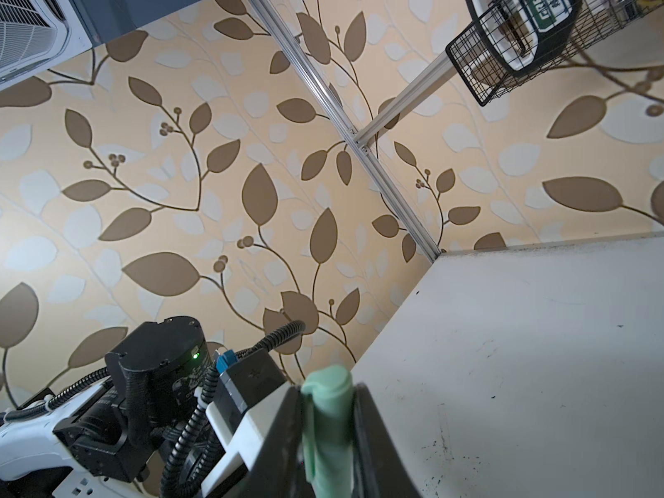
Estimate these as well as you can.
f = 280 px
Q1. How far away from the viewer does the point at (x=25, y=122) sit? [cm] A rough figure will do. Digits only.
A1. 56

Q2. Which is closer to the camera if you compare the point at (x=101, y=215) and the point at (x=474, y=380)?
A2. point at (x=474, y=380)

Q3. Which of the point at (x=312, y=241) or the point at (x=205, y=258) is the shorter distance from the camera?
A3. point at (x=205, y=258)

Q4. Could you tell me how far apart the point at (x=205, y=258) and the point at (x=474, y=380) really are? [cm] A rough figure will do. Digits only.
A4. 61

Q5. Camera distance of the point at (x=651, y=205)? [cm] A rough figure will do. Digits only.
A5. 46

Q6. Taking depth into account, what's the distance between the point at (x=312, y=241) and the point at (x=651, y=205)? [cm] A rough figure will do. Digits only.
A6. 66

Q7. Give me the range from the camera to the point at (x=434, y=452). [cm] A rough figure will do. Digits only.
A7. 43

